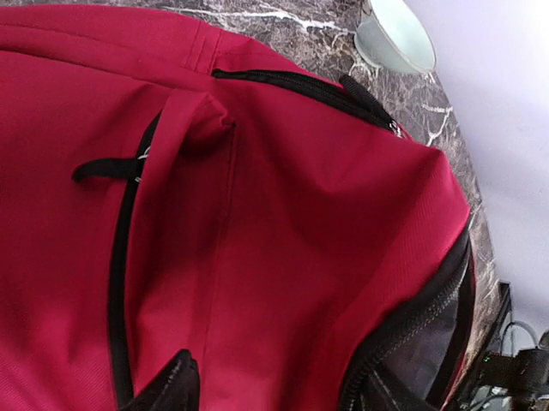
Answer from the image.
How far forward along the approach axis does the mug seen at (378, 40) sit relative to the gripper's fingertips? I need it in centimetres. Looks like 24.0 cm.
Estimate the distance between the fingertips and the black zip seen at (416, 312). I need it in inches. Roughly 2.0 in.
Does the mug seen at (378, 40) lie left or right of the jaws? I'd say right.
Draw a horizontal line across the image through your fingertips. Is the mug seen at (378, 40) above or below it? The mug seen at (378, 40) appears above the fingertips in the image.
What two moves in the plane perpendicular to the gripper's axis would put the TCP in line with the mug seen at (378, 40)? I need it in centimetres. The gripper should go 11.1 cm right and 14.0 cm up.
